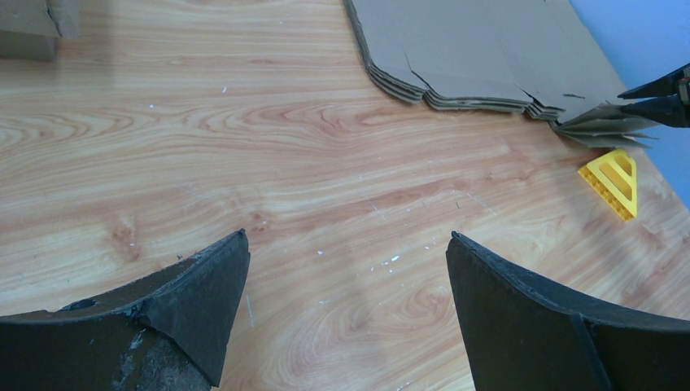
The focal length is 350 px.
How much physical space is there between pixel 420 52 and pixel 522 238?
0.262 metres

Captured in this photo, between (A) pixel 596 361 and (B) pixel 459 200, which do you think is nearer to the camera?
(A) pixel 596 361

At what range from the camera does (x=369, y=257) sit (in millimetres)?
304

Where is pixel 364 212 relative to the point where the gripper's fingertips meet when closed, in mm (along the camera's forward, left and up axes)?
(173, -13, 5)

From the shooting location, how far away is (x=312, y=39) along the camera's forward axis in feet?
1.315

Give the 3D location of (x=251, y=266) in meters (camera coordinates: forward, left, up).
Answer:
(0.261, 0.075, -0.050)

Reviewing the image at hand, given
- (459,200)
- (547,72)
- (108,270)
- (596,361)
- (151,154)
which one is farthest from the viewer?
(547,72)

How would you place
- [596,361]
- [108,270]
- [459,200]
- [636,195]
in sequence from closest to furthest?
[596,361] → [108,270] → [459,200] → [636,195]

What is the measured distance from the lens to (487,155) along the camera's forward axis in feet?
1.412

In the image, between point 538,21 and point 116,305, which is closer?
point 116,305

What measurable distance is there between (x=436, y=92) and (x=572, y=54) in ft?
1.365

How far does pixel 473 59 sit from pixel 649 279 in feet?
1.223

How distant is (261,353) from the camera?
238 mm

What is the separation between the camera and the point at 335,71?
15.41 inches

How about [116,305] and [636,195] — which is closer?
[116,305]

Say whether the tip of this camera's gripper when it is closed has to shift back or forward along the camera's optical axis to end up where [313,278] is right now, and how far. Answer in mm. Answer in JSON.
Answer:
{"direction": "forward", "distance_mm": 127}

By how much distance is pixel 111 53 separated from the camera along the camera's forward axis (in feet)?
0.964

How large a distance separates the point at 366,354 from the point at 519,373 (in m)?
0.195

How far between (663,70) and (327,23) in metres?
0.607

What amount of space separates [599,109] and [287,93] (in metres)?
0.422

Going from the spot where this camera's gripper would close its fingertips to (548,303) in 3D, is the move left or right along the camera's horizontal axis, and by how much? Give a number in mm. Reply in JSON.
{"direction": "right", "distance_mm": 46}

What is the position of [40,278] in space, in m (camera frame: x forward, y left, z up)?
(0.210, 0.188, -0.048)

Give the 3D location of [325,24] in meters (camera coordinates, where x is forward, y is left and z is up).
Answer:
(0.421, 0.031, 0.209)

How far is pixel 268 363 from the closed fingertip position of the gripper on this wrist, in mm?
140

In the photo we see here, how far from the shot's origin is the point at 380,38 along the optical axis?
16.83 inches

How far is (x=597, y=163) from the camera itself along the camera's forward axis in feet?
1.639

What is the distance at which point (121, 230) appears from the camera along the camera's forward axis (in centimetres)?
23.8
